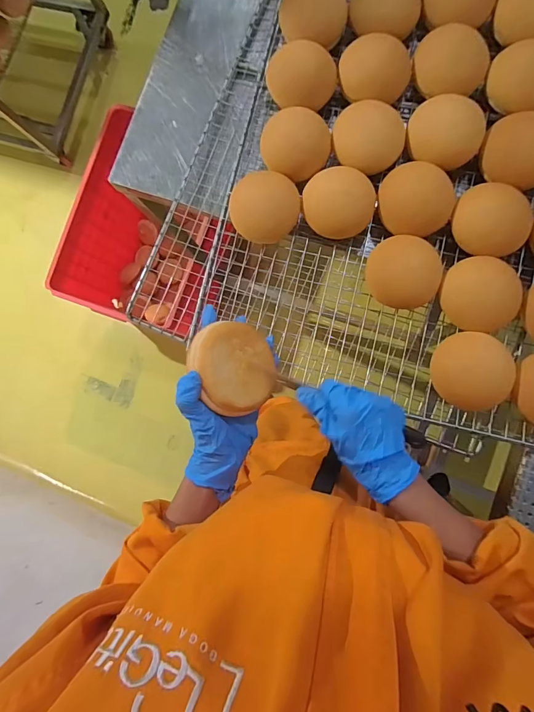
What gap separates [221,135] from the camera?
0.582 m

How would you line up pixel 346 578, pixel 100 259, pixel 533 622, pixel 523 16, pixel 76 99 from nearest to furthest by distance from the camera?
pixel 346 578 → pixel 533 622 → pixel 523 16 → pixel 100 259 → pixel 76 99

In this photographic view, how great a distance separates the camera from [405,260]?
469 millimetres

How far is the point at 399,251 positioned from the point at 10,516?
1391 mm

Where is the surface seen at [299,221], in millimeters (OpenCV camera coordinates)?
(47, -193, 531)

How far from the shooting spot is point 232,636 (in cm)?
21.4

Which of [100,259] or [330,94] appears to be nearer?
[330,94]

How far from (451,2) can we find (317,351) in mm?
515

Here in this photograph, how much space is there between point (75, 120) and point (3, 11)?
45.1 cm

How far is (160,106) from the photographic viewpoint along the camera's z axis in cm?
61.2

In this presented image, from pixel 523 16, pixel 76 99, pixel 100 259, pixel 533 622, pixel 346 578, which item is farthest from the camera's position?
pixel 76 99

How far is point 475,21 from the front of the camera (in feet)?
1.689

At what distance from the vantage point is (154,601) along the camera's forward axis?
0.774 ft

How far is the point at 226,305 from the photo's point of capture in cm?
53.9

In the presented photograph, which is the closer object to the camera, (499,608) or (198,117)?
(499,608)

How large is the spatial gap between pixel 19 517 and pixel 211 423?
1223 mm

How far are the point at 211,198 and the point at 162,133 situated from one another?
147mm

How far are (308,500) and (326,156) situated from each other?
451 millimetres

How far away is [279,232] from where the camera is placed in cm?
53.1

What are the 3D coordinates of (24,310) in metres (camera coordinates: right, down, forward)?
(-1.199, -0.224, 1.831)

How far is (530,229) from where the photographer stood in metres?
0.478

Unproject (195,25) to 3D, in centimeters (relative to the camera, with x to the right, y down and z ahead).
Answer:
(-11.7, -54.5, 61.0)

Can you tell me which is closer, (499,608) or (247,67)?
(499,608)
